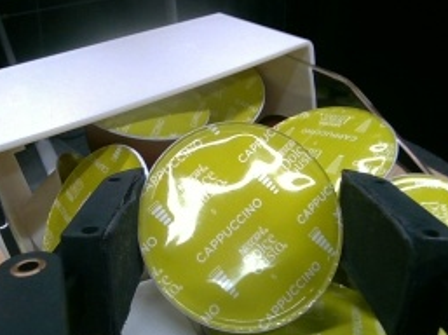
How far off is the round yellow foil-topped coffee capsule at x=239, y=231 from the white box at x=25, y=102?
(1) 2.7 cm
(2) 17.0 cm
(3) 4.9 cm
(4) 9.2 cm
4
Distance of the round yellow foil-topped coffee capsule at x=239, y=231 from the lens?
(1) 8.0 cm
(2) 4.5 cm
1
For a two-finger grasp, how wide is the round yellow foil-topped coffee capsule at x=239, y=231?
(1) 4.4 cm
(2) 7.1 cm
(3) 11.3 cm
1
the depth at the white box at x=25, y=102?
(1) 25.8 cm
(2) 52.0 cm
(3) 12.8 cm
3
